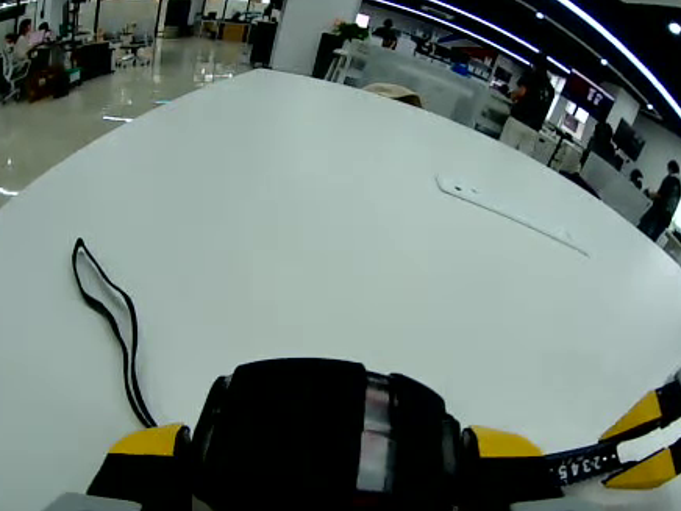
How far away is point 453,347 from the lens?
0.21 m

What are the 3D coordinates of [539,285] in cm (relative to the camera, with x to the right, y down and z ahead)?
(21.6, 2.8, 31.1)

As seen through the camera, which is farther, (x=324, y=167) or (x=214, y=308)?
(x=324, y=167)

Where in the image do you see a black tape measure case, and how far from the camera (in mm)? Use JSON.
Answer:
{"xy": [324, 446], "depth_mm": 69}

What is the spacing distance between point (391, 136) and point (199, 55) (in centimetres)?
531.6

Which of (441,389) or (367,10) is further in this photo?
(367,10)

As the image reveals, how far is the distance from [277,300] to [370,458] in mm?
144

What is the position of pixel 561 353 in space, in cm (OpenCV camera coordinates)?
(19.6, 8.3, 23.5)

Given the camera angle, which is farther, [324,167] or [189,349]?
[324,167]

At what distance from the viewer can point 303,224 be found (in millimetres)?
274

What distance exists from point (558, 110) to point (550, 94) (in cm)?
89.1

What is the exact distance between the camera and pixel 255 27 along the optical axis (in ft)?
14.65

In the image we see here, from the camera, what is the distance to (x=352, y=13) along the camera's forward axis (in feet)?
13.54

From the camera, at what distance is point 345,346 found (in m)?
0.19

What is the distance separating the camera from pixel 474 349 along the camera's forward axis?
214mm

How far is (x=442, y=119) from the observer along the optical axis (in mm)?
877

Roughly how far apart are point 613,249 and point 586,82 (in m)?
3.38

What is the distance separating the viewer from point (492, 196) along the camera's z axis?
47.5cm
